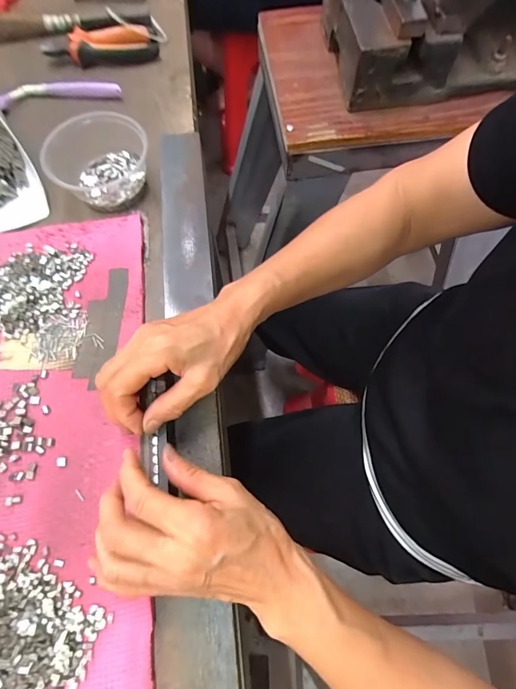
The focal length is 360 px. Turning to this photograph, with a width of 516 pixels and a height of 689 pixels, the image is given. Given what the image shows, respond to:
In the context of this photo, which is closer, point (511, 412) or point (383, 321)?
point (511, 412)

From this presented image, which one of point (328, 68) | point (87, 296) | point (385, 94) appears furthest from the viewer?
point (328, 68)

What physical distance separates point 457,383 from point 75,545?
0.330 meters

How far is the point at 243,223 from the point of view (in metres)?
1.091

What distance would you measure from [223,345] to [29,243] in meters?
0.258

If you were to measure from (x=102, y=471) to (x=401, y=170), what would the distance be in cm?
37.8

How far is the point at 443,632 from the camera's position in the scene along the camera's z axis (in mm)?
710

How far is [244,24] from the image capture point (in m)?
0.973

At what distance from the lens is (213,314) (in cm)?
28.1

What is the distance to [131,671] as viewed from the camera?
0.255 metres

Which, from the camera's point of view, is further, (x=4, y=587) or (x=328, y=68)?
(x=328, y=68)

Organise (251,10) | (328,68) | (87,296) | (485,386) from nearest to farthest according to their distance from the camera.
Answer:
1. (485,386)
2. (87,296)
3. (328,68)
4. (251,10)

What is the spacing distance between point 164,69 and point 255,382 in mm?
767

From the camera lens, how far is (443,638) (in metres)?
0.705

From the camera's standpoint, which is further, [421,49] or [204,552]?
[421,49]

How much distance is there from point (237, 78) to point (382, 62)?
856 millimetres

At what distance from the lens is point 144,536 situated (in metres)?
0.226

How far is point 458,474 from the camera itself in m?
0.282

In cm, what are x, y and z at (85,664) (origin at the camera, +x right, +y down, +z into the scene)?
(-12.0, 22.2, 25.3)

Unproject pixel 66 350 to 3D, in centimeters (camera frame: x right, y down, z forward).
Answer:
(-17.8, 0.6, 33.9)

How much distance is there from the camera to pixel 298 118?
510 mm

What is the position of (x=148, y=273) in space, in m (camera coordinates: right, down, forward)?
(-0.115, -0.075, 0.382)

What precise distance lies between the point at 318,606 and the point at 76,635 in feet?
0.566
